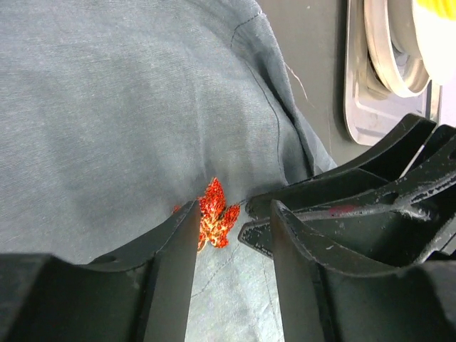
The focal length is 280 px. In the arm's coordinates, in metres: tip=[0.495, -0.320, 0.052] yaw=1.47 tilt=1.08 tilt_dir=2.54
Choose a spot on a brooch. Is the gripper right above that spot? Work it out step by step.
Brooch: at (216, 217)
Spot straight below the gripper: (210, 204)
Error right in the picture ≈ 0.005 m
Error up in the picture ≈ -0.009 m
Picture right, in the arm's axes = (cos(yaw), sin(yaw)) = (cos(1.47), sin(1.47)) = (0.101, 0.995)
Picture up, in the arm's axes = (-sin(yaw), cos(yaw)) = (-0.995, 0.101)
Move = error right × picture right + error up × picture up = 0.005 × (0.101, 0.995) + (-0.009) × (-0.995, 0.101) = (0.009, 0.004) m
Goal = tip + move = (0.495, -0.320) + (0.009, 0.004) = (0.504, -0.316) m
Length of the move = √(0.009² + 0.004²) = 0.010 m
Lined up (within 0.02 m)? 0.010 < 0.02, so yes
